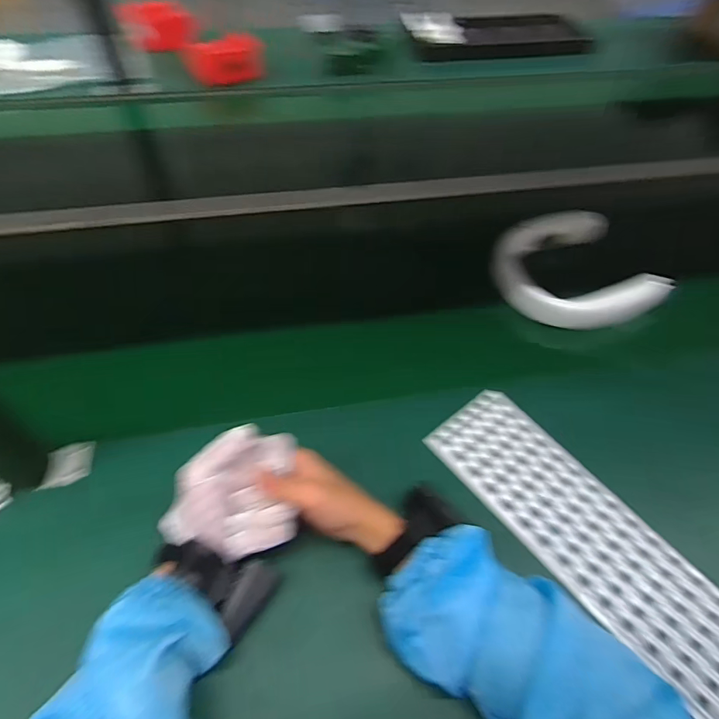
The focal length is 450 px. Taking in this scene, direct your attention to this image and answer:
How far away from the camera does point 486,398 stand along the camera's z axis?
540mm

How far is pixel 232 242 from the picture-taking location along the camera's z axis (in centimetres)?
95.0

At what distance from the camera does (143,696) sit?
0.300 metres

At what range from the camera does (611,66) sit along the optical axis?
3.978 feet

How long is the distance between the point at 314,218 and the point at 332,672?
0.785 m

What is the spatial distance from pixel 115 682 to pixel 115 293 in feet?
1.452

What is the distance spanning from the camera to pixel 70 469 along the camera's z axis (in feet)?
1.528

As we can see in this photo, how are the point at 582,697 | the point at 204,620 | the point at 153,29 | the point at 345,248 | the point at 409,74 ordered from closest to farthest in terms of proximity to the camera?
the point at 582,697, the point at 204,620, the point at 345,248, the point at 153,29, the point at 409,74

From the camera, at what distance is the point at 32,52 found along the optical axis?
40.55 inches

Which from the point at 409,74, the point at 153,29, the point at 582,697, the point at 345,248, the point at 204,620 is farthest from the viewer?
the point at 409,74

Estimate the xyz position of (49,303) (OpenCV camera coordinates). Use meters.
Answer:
(-0.370, -0.067, 0.533)

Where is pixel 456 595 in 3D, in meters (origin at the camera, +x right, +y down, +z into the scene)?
(0.075, 0.181, 0.343)

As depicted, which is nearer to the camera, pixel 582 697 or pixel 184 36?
pixel 582 697

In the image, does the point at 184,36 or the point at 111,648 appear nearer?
the point at 111,648

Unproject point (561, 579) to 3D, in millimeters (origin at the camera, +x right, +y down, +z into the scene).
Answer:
(191, 209, 423)

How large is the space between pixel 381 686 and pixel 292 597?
4.15 inches

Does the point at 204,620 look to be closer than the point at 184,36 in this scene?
Yes

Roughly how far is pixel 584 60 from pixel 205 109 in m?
1.011

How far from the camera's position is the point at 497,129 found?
4.054 feet

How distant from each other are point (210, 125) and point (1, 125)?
1.455 feet

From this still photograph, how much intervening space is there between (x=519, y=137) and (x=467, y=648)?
1255 millimetres

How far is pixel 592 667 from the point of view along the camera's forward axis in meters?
0.322

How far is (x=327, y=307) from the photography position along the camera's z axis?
966 millimetres
